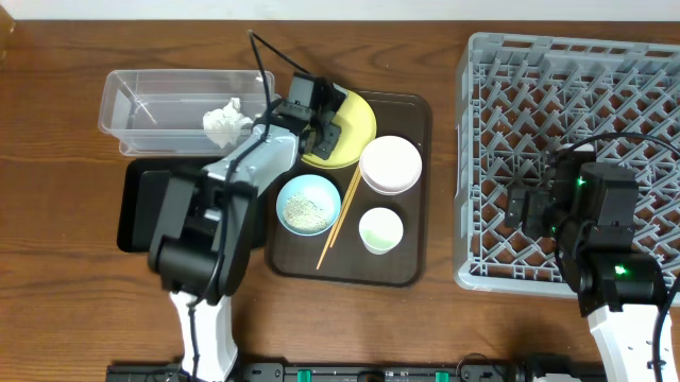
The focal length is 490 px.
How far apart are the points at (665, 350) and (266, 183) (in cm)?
46.4
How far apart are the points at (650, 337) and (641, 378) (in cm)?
4.1
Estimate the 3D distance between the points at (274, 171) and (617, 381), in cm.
44.9
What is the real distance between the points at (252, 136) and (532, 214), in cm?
39.7
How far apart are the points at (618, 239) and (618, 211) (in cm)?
3.4
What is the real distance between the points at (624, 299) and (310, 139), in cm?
44.7
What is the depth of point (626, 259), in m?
0.508
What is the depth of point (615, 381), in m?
0.477
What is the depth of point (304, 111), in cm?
74.5
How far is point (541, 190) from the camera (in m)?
0.664
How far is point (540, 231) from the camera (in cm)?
67.6
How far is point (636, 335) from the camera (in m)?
0.467
